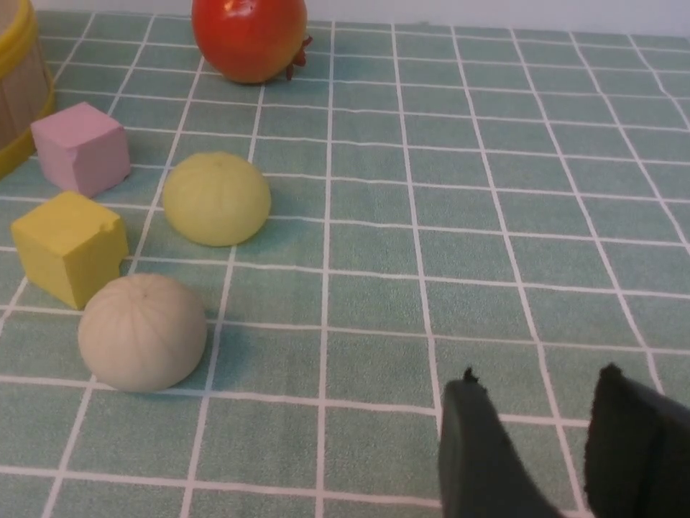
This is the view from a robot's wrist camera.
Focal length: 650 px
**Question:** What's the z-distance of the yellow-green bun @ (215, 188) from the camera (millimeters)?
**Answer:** Looks like 322 mm.

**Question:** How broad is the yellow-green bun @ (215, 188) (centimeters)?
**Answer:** That'd be about 5.5 cm.

